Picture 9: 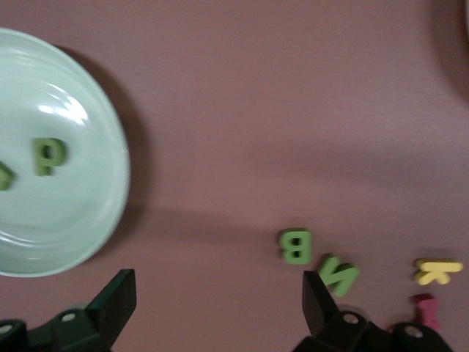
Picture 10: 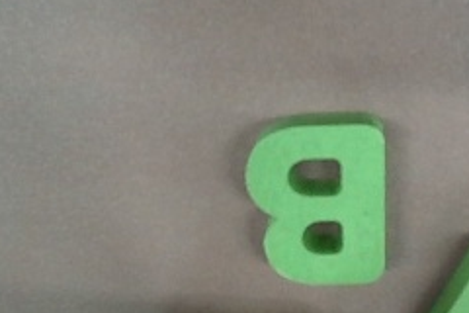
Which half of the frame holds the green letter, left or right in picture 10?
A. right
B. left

A

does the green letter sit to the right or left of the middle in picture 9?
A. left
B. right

A

